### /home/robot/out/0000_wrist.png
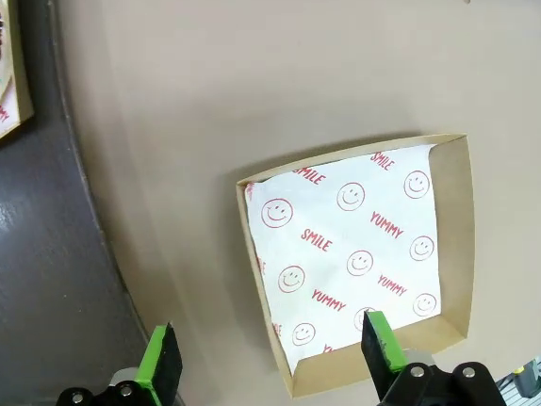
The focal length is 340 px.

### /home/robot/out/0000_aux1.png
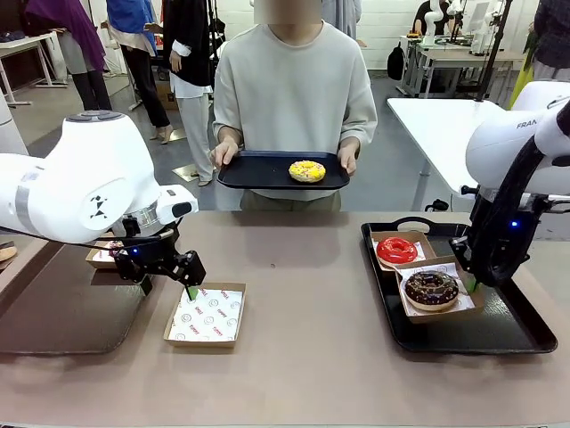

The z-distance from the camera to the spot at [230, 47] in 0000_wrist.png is 17.8 cm.
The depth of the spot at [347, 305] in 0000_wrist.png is 21.7 cm.
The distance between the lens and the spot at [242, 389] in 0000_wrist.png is 22.5 cm.
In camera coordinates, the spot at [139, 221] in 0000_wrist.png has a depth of 19.2 cm.
